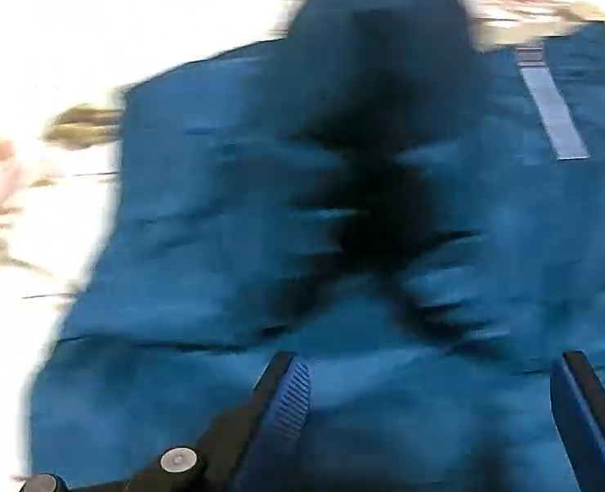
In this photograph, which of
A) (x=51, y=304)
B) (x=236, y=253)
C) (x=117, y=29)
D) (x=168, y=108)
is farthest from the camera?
(x=117, y=29)

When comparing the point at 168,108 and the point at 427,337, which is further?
the point at 168,108

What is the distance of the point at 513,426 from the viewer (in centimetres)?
16.6

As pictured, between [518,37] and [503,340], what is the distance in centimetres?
37.7

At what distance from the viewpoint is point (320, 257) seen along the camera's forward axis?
0.683ft

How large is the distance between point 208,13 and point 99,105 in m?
0.176

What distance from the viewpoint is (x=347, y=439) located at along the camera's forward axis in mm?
173

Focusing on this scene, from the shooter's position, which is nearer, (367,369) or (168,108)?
(367,369)

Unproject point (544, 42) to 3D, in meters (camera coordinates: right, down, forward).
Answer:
(0.189, -0.168, 0.350)

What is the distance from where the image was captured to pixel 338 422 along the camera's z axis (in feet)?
0.582

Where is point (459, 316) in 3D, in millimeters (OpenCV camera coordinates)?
(60, 27, 186)

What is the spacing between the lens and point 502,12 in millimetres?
484

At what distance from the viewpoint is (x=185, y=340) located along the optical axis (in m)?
0.191

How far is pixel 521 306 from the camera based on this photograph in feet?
0.616

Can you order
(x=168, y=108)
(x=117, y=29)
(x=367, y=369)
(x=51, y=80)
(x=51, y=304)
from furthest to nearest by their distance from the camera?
(x=117, y=29)
(x=51, y=80)
(x=168, y=108)
(x=51, y=304)
(x=367, y=369)

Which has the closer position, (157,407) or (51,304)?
(157,407)

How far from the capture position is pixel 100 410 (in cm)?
16.1

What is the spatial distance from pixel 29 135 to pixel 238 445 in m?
0.354

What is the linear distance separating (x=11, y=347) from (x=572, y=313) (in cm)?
27.7

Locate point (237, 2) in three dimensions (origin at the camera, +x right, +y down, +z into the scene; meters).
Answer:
(-0.080, -0.252, 0.488)

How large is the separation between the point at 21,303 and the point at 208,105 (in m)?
0.151

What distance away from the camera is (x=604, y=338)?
0.188 metres

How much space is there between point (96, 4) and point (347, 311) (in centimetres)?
51.1
